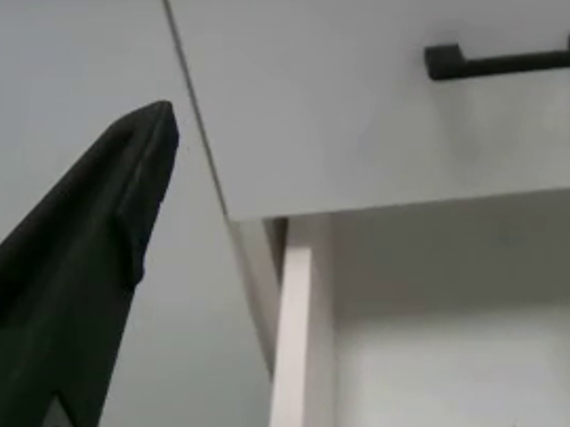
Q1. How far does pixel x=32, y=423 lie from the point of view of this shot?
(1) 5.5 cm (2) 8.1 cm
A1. (2) 8.1 cm

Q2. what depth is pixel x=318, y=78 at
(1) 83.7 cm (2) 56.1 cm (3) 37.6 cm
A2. (3) 37.6 cm

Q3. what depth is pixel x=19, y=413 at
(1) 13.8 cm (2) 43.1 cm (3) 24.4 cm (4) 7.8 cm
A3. (4) 7.8 cm

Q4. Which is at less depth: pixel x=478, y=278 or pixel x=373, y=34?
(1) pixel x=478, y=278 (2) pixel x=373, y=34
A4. (2) pixel x=373, y=34

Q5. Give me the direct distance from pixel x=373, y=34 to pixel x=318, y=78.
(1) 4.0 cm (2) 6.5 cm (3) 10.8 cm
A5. (1) 4.0 cm

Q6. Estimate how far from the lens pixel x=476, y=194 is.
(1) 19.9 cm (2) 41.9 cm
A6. (2) 41.9 cm

